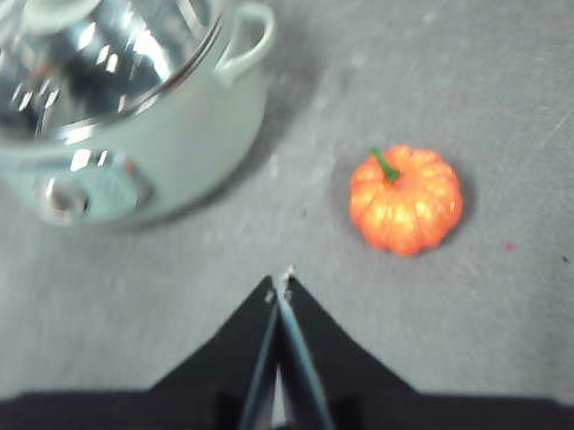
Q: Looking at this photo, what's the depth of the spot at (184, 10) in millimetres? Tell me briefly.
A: 467 mm from the camera.
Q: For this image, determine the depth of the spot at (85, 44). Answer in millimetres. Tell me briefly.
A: It's 507 mm away.
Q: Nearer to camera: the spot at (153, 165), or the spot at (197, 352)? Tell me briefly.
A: The spot at (197, 352), by the look of it.
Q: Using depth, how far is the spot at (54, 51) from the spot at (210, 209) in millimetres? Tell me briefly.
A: I'd say 217 mm.
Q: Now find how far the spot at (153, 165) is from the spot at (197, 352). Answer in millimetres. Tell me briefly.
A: Just about 318 mm.
